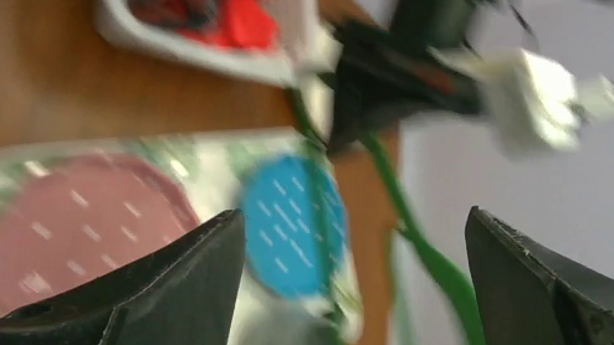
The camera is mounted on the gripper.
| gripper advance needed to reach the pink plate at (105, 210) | 177 millimetres |
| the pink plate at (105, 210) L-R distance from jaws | 240 millimetres to the left |
